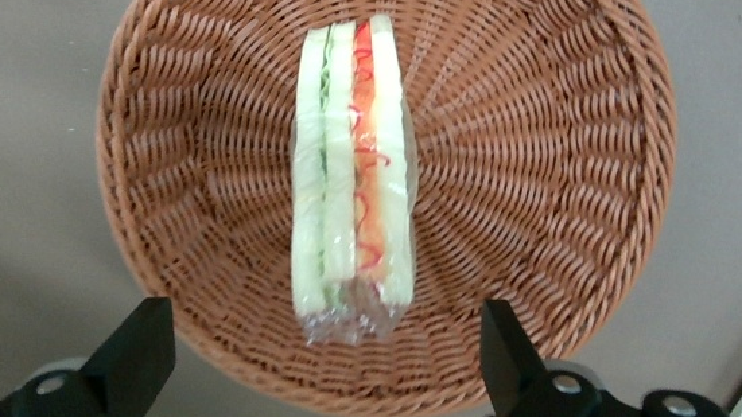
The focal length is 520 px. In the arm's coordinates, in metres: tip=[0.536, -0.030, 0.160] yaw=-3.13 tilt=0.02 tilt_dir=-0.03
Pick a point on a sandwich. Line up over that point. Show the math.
Sandwich: at (350, 174)
Where the gripper would land: (339, 261)
Offset right in the image ≈ 0.004 m
Offset up in the image ≈ 0.029 m
Image right, in the arm's axes = (cos(yaw), sin(yaw)) = (cos(-3.13), sin(-3.13)) = (-1.000, -0.012)
Image up, in the arm's axes = (-sin(yaw), cos(yaw)) = (0.012, -1.000)
Move = offset right · image right + offset up · image up = 0.004 · (-1.000, -0.012) + 0.029 · (0.012, -1.000) = (-0.004, -0.029) m
Target = tip + move = (0.536, -0.030) + (-0.004, -0.029) = (0.532, -0.059) m
Distance to move = √((-0.004)² + (-0.029)²) = 0.029 m
Lined up to begin with (within 0.02 m)? 0.029 ≥ 0.02, so no
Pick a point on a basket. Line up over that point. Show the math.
Basket: at (548, 145)
Where the gripper would land: (339, 261)
Offset right in the image ≈ 0.114 m
Offset up in the image ≈ 0.025 m
Image right, in the arm's axes = (cos(yaw), sin(yaw)) = (cos(-3.13), sin(-3.13)) = (-1.000, -0.012)
Image up, in the arm's axes = (-sin(yaw), cos(yaw)) = (0.012, -1.000)
Move = offset right · image right + offset up · image up = 0.114 · (-1.000, -0.012) + 0.025 · (0.012, -1.000) = (-0.114, -0.026) m
Target = tip + move = (0.536, -0.030) + (-0.114, -0.026) = (0.422, -0.056) m
Distance to move = √((-0.114)² + (-0.026)²) = 0.117 m
Lined up to begin with (within 0.02 m)? 0.117 ≥ 0.02, so no
